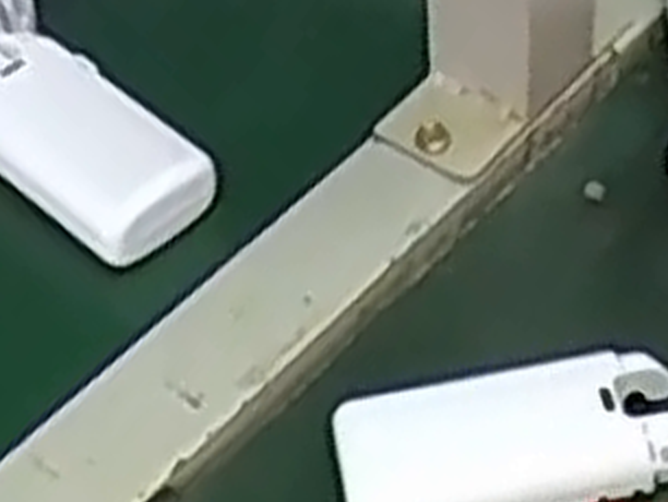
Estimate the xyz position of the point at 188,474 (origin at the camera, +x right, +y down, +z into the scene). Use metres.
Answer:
(-0.039, 0.061, 0.448)

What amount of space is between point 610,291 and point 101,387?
0.154m

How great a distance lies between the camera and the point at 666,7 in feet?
1.781

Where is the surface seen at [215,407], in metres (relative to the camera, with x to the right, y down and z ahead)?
(-0.033, 0.044, 0.459)

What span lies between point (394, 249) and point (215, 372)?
0.068 meters

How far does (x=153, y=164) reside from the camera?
506 mm

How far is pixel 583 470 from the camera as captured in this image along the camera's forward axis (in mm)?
431

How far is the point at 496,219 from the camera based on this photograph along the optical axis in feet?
1.676

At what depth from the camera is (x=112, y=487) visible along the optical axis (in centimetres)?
44.3

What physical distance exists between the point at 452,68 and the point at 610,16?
0.078 m

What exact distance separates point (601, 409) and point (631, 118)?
0.405 ft

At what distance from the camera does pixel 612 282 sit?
491mm

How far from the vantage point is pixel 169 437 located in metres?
0.452

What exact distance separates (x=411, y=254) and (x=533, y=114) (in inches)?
2.57

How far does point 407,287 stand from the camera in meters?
0.499

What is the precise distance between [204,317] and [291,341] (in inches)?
1.05

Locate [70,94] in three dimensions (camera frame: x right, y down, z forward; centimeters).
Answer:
(-8.4, -5.0, 52.3)

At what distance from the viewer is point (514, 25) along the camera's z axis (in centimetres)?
50.0
